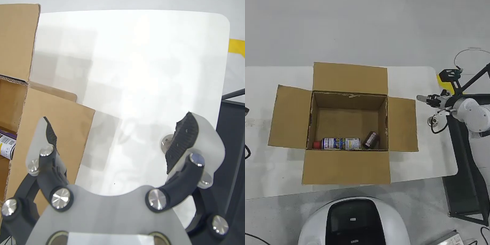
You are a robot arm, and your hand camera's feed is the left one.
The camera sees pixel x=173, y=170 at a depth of 8.5 cm.
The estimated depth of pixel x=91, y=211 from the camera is 5.5 cm.
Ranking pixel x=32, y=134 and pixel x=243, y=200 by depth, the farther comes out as pixel x=243, y=200.
